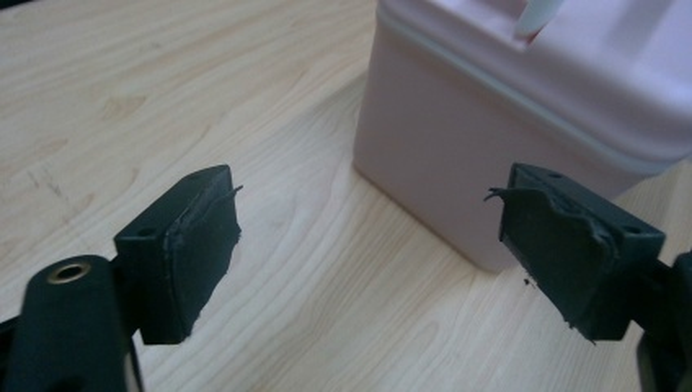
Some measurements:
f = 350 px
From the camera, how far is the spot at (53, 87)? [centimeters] Approximately 28.8cm.
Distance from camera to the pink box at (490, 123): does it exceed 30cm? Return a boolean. False
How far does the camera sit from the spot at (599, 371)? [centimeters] The spot at (599, 371) sits about 21.8cm away.
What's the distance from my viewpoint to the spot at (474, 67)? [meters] Somewhere near 0.162m.
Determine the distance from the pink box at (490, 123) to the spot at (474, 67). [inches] approx 1.1in
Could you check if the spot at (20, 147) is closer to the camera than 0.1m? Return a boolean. False
